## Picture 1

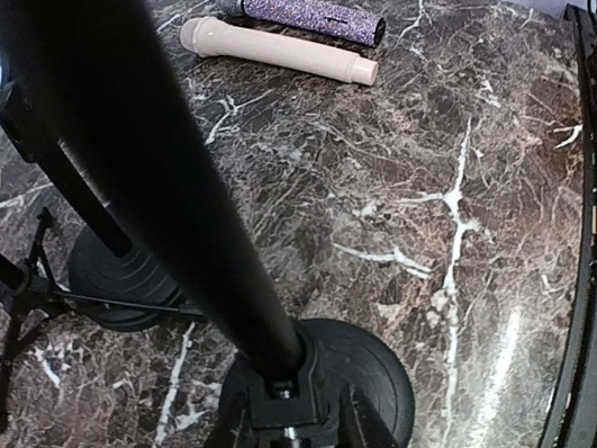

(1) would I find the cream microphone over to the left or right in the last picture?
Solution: Left
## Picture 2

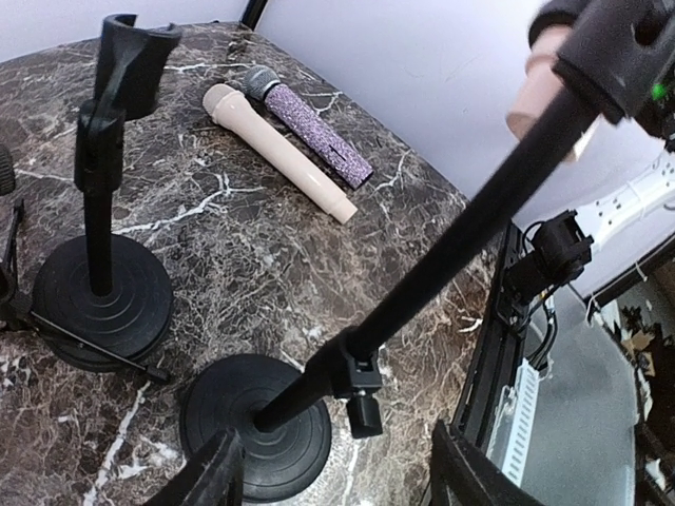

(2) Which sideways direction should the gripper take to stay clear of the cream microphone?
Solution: Right
